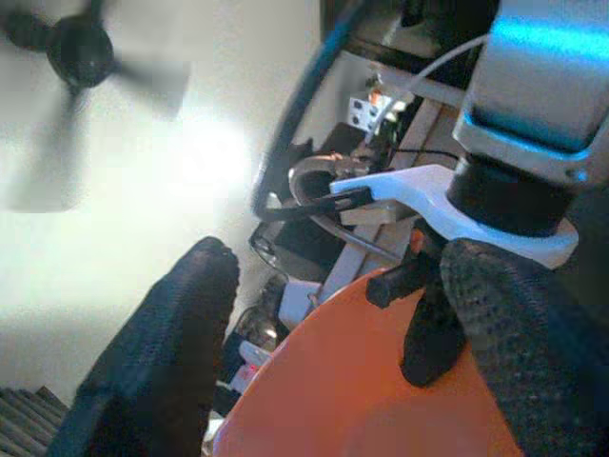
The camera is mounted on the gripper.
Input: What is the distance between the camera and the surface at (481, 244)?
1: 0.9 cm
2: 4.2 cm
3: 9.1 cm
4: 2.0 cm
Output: 3: 9.1 cm
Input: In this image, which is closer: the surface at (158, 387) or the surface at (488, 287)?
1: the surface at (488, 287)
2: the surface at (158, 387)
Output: 2: the surface at (158, 387)
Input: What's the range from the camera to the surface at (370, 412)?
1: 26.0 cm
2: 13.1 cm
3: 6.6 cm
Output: 1: 26.0 cm
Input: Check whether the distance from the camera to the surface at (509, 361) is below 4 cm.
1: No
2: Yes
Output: 1: No
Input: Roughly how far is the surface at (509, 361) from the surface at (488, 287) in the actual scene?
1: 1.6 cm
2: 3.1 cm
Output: 1: 1.6 cm
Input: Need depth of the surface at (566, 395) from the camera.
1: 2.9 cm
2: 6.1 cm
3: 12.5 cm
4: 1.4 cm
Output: 2: 6.1 cm
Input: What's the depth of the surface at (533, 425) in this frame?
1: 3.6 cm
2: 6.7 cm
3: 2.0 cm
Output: 2: 6.7 cm
